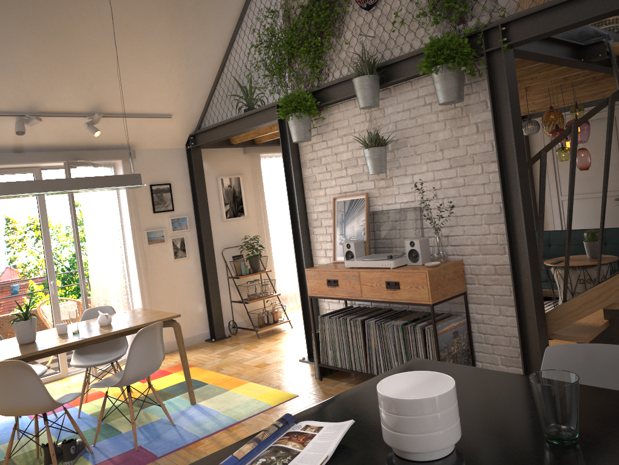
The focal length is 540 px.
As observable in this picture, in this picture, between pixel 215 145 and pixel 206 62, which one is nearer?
pixel 206 62

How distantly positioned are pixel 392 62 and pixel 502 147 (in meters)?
1.10

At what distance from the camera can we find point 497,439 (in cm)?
127

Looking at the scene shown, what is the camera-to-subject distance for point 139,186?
4449 millimetres

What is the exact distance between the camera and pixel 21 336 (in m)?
3.92

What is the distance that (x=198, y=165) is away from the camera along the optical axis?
648cm

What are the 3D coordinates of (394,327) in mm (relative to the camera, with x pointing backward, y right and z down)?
(-3943, 620, 691)

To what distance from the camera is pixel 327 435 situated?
4.41ft

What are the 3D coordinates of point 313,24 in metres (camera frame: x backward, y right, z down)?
(-4.67, 0.03, -1.83)

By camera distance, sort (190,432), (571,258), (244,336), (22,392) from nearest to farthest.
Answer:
(22,392) → (190,432) → (571,258) → (244,336)

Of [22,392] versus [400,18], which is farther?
[400,18]

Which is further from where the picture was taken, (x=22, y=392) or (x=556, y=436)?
(x=22, y=392)

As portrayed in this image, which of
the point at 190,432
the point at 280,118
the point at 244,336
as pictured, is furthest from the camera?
the point at 244,336

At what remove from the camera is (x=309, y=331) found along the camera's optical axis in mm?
5304

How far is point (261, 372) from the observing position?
507 centimetres

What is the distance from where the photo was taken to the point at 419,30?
156 inches

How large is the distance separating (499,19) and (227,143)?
4013 millimetres

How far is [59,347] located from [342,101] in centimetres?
292

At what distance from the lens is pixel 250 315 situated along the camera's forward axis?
711 centimetres

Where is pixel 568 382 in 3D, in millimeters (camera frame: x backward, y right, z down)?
(-1241, 590, 340)

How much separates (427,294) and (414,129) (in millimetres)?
1287

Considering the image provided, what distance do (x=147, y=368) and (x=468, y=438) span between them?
9.63 ft

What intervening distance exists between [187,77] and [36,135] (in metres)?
1.63
